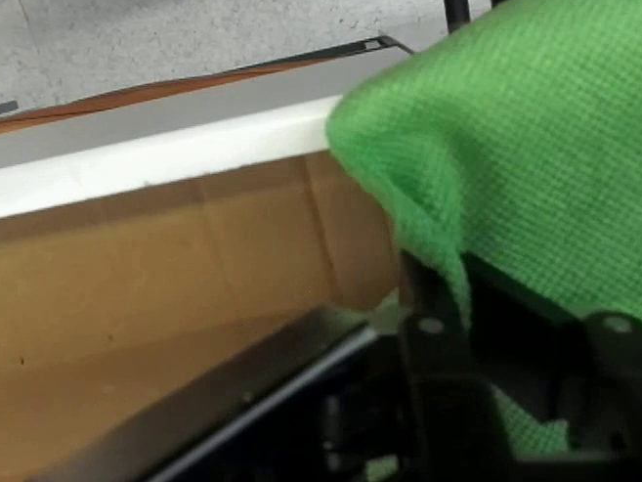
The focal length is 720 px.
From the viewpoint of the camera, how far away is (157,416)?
0.103 metres

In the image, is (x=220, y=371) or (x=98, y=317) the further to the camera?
(x=98, y=317)

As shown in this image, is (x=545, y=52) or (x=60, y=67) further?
(x=60, y=67)

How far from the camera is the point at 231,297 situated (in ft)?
0.941

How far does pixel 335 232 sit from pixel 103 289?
0.094 meters

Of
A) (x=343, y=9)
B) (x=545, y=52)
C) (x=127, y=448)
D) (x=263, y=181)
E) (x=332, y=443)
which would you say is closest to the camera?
(x=127, y=448)

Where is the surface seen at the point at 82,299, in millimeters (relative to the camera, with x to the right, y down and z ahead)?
(-94, 23, 285)

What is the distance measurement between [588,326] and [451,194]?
47mm

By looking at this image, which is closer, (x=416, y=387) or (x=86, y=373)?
(x=416, y=387)

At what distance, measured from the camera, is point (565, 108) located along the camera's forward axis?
15.5 centimetres

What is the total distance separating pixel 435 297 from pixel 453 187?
35 millimetres

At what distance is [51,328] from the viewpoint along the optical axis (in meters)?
0.291

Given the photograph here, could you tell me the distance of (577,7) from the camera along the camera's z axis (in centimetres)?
15.5

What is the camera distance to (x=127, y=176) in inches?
8.00

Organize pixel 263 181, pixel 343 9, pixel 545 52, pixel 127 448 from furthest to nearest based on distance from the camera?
pixel 343 9 → pixel 263 181 → pixel 545 52 → pixel 127 448

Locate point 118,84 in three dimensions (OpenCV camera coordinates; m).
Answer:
(-0.205, -0.159, 0.727)

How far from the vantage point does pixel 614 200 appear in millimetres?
164

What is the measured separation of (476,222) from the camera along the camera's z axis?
16.7 cm

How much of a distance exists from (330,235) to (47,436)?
0.157 metres

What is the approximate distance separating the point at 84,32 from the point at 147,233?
517 mm

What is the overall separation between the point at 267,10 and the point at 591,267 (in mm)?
585

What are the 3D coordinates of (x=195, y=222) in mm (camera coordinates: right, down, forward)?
(-47, -7, 268)

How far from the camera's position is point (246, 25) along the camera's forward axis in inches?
27.54
